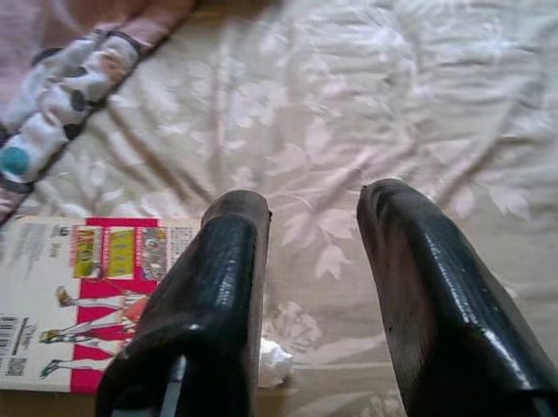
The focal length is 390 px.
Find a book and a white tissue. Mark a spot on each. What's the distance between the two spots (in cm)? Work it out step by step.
Book: at (79, 279), depth ≈ 33.9 cm
White tissue: at (276, 361), depth ≈ 30.9 cm
Difference across the image ≈ 18.2 cm
Depth difference = 33.9 - 30.9 = 3.0 cm
Total distance = sqrt(difference across the image^2 + depth difference^2) = sqrt(18.2^2 + 3.0^2) = 18.4 cm
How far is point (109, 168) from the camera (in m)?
0.399
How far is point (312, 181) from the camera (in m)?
0.384
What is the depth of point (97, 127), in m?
0.419
